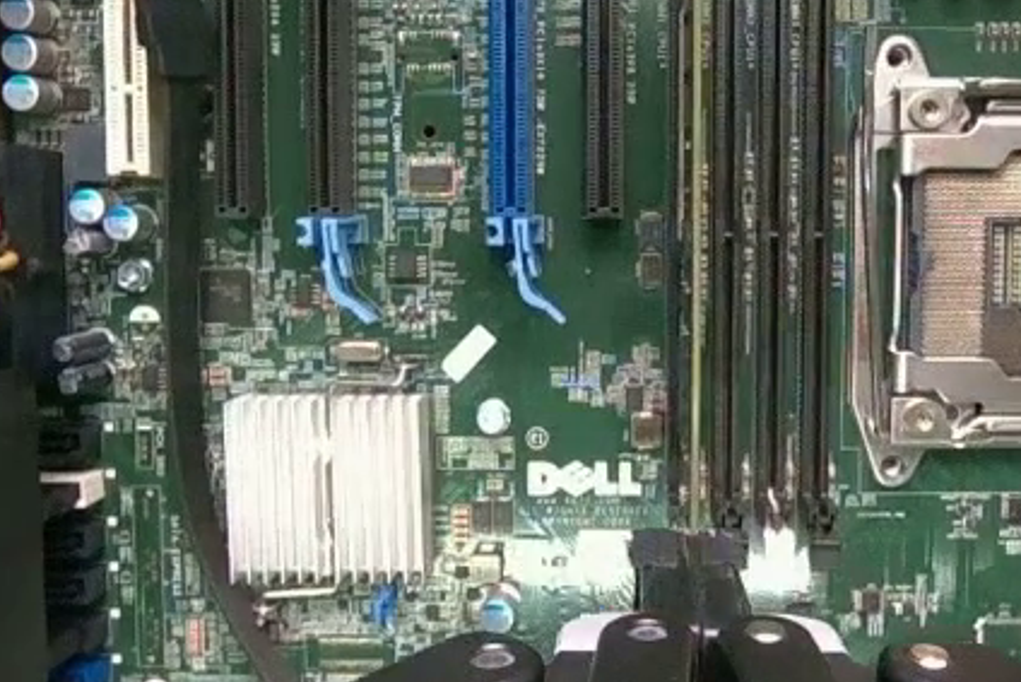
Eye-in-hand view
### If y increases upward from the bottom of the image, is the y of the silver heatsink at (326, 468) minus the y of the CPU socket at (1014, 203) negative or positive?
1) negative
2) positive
1)

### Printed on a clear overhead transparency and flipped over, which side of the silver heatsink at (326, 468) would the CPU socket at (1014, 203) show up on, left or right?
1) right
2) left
2)

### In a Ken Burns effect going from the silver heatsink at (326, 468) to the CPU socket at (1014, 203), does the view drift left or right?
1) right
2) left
1)

